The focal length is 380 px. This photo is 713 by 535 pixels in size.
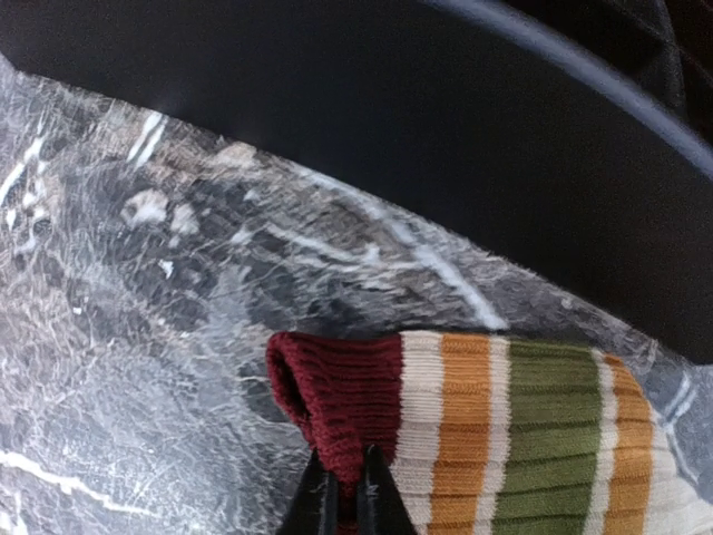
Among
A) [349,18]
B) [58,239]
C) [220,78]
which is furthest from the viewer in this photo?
[58,239]

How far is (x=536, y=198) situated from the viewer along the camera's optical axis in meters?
0.08

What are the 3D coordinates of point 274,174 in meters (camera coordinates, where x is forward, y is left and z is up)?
(0.117, 0.023, 0.030)

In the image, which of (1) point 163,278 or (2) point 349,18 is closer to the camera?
(2) point 349,18

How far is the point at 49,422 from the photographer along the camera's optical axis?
93mm

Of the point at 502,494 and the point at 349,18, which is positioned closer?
the point at 349,18

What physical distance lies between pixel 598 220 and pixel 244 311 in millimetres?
97

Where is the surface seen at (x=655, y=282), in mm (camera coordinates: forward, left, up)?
(84, -88, -4)

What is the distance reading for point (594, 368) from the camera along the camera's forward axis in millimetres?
101

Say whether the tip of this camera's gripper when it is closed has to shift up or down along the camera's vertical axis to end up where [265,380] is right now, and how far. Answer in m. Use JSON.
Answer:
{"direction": "up", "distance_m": 0.020}

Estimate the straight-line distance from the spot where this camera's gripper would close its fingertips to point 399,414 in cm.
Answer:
1.9

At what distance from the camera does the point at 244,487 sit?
3.77 inches

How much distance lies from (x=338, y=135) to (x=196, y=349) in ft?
0.23

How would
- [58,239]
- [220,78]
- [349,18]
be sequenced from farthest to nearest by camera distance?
[58,239] → [220,78] → [349,18]

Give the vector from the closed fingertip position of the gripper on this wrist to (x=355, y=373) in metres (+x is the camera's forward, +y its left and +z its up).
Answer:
(0.004, -0.002, 0.024)

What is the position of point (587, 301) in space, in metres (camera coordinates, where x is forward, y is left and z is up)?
(0.116, -0.085, -0.012)

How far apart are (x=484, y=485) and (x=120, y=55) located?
16.3cm

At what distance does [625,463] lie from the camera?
90 millimetres

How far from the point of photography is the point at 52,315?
10.1 cm

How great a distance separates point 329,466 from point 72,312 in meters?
0.09

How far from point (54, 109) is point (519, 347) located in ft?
0.64

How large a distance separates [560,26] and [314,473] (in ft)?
0.49

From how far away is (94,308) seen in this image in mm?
103

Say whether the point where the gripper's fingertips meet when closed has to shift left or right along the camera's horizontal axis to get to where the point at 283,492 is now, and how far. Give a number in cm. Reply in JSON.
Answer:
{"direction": "left", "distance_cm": 1.8}

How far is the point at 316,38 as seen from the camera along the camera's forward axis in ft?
0.20

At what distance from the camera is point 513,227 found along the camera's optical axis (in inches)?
3.85
